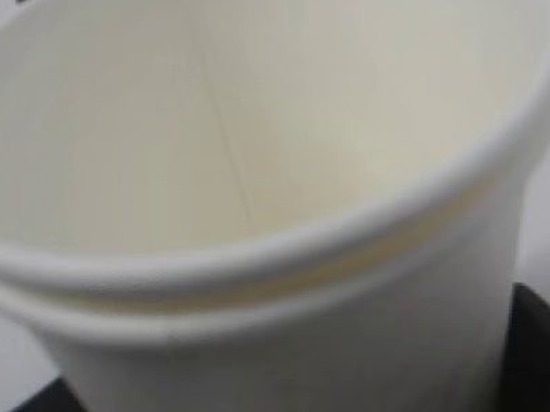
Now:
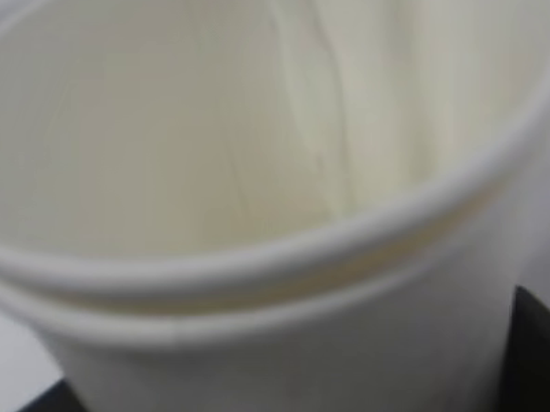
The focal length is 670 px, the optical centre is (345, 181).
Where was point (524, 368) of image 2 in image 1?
on the gripper
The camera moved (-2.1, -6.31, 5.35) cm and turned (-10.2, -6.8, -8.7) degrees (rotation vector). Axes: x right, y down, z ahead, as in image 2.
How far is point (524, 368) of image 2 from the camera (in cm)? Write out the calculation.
In image 1: it moves with the camera, so can't triangulate
Depth by eye ≈ 9.7 cm
